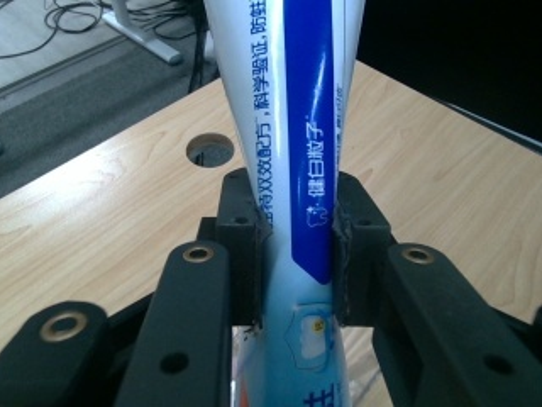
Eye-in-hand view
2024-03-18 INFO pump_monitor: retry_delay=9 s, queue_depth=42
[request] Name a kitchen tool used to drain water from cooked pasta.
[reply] a colander
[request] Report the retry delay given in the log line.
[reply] The retry delay is 9 s.
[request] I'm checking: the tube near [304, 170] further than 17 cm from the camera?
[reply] nope
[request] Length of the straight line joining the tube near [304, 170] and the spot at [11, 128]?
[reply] 142.3 cm
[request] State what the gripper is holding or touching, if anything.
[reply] The gripper is holding a white and blue tube with Chinese writing on it.
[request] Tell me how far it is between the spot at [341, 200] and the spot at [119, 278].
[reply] 24.4 cm
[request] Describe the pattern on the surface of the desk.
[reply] light wood grain
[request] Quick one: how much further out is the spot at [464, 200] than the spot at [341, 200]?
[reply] 26.2 cm
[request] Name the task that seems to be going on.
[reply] picking up or holding a tube
